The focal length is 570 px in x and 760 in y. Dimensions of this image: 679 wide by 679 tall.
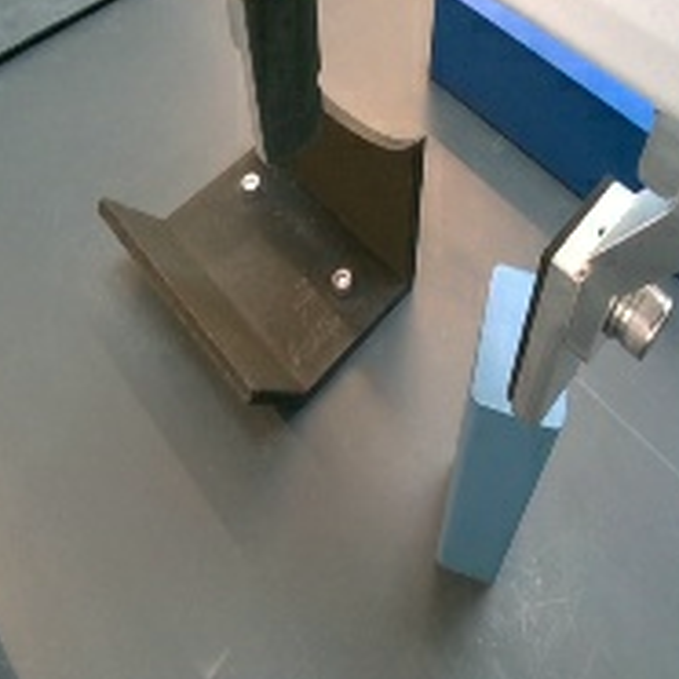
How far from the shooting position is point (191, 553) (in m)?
0.244

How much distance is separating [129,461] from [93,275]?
9.3cm

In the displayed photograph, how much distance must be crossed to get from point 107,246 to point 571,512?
0.263m

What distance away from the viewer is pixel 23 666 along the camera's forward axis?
22.8 cm

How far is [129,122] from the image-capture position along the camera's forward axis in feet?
1.218

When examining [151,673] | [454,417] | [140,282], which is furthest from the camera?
[140,282]

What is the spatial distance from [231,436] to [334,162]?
0.378 feet

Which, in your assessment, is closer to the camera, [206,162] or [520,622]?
[520,622]

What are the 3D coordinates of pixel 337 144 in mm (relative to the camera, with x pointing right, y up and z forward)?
(-1, 72, 283)

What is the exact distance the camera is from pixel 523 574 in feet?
0.764

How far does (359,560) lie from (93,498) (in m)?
0.121

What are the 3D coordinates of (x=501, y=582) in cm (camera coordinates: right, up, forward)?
(6.8, -7.6, 23.2)

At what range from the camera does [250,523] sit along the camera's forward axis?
0.817ft

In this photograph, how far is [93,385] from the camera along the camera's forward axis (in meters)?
0.285

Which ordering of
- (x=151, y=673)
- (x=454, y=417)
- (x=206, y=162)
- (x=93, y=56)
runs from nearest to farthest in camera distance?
(x=151, y=673) < (x=454, y=417) < (x=206, y=162) < (x=93, y=56)

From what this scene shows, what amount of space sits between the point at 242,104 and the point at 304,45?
0.247 m

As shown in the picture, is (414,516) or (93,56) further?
(93,56)

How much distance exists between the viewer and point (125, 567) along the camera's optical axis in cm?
24.3

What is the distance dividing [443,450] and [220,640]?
113 millimetres

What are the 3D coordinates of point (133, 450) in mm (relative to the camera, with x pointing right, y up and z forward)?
(-95, -39, 268)

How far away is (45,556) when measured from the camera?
0.247 meters

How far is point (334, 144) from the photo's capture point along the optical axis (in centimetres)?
28.6

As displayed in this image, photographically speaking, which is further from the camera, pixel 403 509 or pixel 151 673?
pixel 403 509
